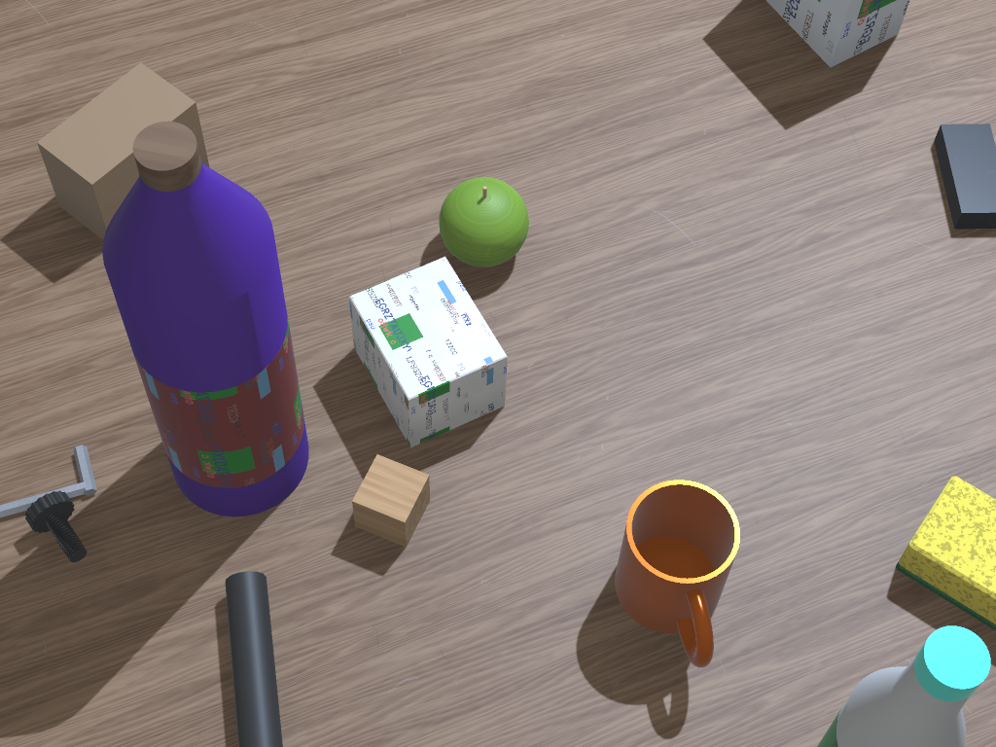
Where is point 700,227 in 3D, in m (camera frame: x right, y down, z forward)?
(0.144, -0.104, 1.112)

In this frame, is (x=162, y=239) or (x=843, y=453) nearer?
(x=162, y=239)

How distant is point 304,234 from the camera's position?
3.608 ft

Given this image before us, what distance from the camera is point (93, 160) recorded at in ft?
3.413

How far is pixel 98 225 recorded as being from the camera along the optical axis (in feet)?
3.535

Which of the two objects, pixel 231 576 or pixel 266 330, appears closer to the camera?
pixel 266 330

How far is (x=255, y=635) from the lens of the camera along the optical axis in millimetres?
920

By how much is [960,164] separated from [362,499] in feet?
1.641

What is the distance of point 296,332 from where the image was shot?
3.471ft

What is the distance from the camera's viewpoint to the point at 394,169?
3.712 ft

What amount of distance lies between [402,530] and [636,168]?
0.342 meters

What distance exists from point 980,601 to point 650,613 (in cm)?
20.0

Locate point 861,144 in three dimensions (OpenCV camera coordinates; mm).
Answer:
(267, -169, 1155)

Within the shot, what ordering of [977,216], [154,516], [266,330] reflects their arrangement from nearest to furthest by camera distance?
[266,330] → [154,516] → [977,216]

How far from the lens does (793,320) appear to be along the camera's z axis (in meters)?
1.073

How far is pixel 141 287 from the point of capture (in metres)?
0.784

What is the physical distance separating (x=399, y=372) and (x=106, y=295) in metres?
0.234
